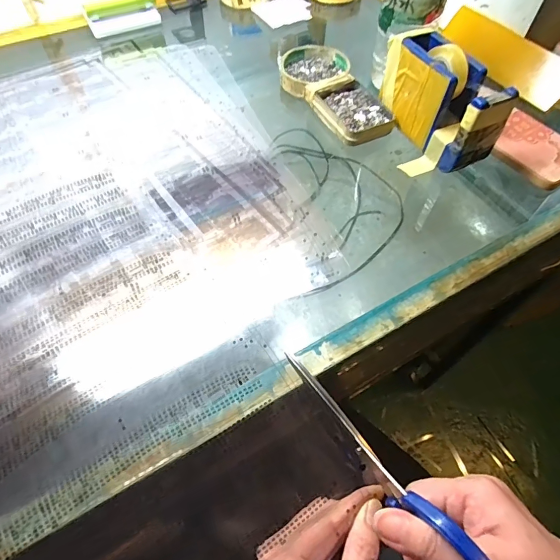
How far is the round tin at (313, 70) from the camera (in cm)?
46.9
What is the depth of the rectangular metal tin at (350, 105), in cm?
43.3
